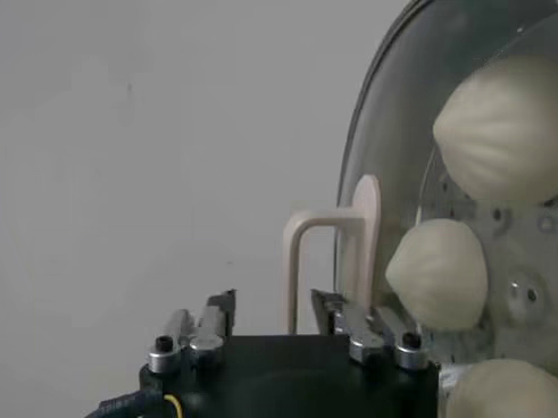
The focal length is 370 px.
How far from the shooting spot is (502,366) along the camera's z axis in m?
0.197

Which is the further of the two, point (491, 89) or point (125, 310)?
point (125, 310)

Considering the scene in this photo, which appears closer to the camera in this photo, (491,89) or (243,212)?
(491,89)

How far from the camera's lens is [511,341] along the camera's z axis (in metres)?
0.225

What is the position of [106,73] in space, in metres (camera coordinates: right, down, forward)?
(-0.228, -0.178, 0.477)

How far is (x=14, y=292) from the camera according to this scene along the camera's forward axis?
50.3 cm

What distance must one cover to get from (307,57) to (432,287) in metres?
0.347

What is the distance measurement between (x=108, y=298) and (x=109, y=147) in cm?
21.0

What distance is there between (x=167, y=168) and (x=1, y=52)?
10.51 inches

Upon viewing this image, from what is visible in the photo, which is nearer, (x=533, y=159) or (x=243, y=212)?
(x=533, y=159)

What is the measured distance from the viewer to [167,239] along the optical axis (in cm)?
50.4

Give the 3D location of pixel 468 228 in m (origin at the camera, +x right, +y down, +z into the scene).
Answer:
(0.127, 0.013, 0.257)

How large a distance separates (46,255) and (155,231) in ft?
0.524

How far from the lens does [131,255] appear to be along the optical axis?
0.504m

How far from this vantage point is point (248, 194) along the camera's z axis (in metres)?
0.502

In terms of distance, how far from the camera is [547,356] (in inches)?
7.92

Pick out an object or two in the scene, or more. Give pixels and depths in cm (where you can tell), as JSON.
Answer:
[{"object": "steamed baozi", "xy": [515, 128], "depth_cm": 17.6}, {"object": "cover", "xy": [424, 136]}]

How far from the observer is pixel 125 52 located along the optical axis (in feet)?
1.557
